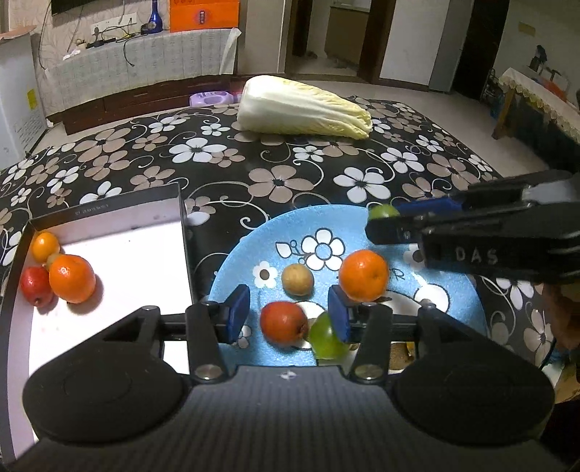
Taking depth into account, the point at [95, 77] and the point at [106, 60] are 0.127 metres apart.
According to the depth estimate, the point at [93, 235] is 0.216 metres from the camera.
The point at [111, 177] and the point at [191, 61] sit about 1.415 metres from each other.
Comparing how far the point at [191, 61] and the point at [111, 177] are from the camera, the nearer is the point at [111, 177].
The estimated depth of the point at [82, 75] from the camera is 1.035 metres.
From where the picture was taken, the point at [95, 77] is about 1.094 metres away.
